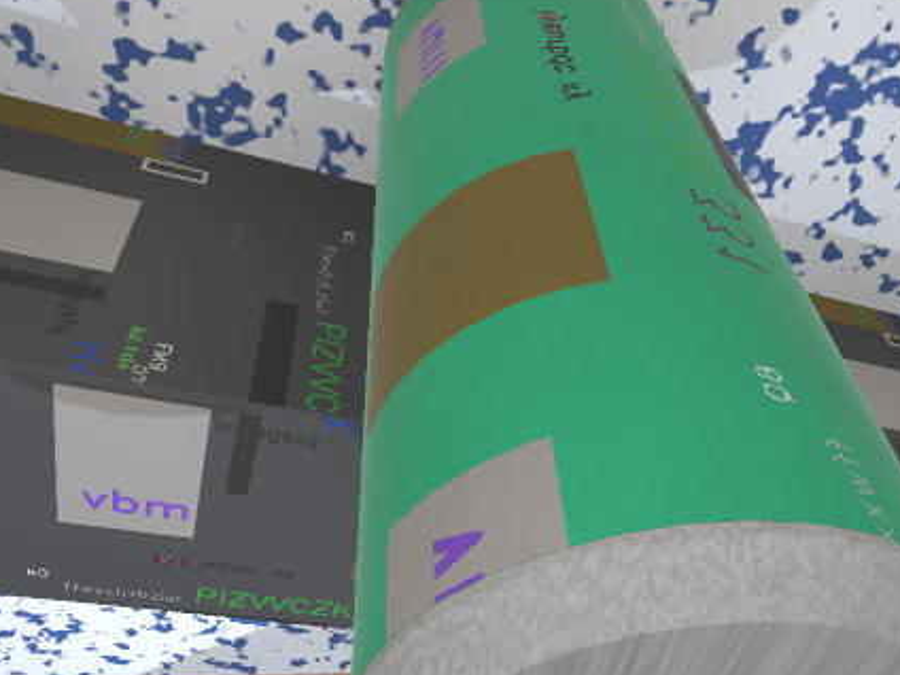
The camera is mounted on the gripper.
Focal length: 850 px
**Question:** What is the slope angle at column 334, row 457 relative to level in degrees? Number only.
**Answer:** 0

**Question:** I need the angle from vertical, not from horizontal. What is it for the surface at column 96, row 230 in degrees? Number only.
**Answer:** 0

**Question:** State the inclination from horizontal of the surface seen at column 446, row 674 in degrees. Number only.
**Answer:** 45

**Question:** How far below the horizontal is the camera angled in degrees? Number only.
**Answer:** 50

